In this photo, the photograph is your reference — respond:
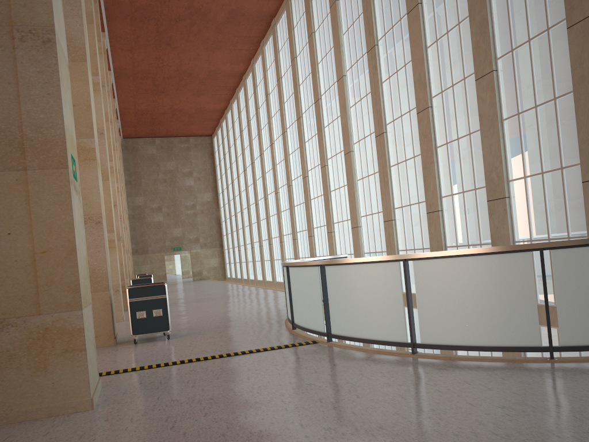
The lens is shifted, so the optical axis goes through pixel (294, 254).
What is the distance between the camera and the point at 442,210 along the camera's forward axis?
17109 millimetres

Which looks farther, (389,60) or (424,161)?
(389,60)

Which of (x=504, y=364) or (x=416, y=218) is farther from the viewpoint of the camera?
(x=416, y=218)

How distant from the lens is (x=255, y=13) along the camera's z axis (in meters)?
32.1

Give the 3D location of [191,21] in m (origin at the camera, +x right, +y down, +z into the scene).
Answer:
(-6.56, -14.78, 32.34)

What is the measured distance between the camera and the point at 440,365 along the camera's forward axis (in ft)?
26.2

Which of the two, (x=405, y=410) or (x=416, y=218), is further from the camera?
(x=416, y=218)

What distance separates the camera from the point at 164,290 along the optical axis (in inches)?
540

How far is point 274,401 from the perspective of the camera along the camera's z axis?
689 centimetres

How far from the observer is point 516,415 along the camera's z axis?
5.47 meters

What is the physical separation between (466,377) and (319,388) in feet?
6.76

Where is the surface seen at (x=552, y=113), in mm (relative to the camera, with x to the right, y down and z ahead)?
(6262, -3414, 12355)

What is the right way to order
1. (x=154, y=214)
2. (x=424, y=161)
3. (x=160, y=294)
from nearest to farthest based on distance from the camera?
(x=160, y=294)
(x=424, y=161)
(x=154, y=214)

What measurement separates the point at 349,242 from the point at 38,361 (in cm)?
1891

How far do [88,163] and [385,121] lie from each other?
38.2 ft

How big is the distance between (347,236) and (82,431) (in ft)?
64.8

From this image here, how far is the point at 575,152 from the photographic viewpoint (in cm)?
1182

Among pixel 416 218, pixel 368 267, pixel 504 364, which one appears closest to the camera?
pixel 504 364

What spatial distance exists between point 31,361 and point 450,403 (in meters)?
5.68

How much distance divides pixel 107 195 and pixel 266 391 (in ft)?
49.1

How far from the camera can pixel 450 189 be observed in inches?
655

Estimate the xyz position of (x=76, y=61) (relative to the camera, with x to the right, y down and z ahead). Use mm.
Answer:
(-5837, -5174, 13647)

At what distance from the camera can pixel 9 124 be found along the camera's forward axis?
7.22 m
